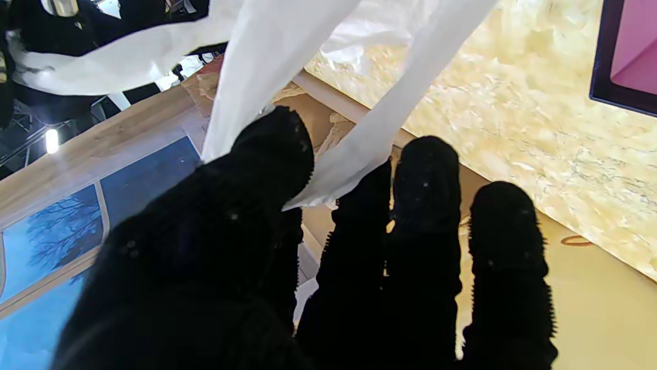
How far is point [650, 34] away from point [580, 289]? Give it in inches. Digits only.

10.5

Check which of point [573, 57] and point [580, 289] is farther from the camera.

point [580, 289]

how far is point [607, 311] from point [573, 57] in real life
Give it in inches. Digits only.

10.0

